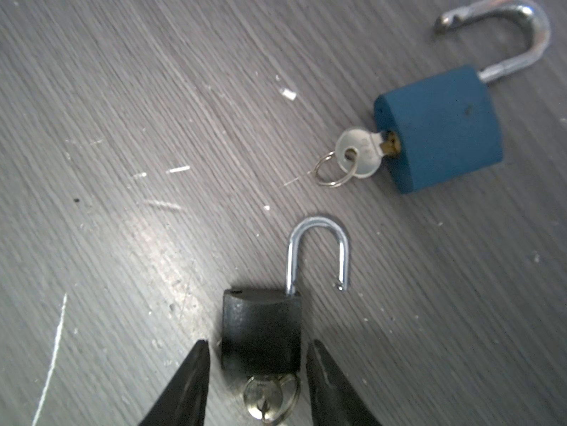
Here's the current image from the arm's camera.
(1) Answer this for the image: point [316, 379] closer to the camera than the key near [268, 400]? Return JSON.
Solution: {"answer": true}
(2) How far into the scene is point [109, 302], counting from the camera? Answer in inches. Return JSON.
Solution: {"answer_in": 4.0}
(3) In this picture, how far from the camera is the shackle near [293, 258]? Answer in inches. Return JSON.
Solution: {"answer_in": 4.1}
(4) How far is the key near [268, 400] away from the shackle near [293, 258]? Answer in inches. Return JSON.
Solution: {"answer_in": 2.2}
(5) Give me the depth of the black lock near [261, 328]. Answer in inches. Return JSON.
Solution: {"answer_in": 3.7}
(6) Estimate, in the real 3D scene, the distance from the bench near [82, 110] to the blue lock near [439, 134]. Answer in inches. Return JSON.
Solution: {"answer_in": 5.9}
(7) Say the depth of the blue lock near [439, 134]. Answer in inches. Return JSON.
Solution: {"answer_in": 3.7}
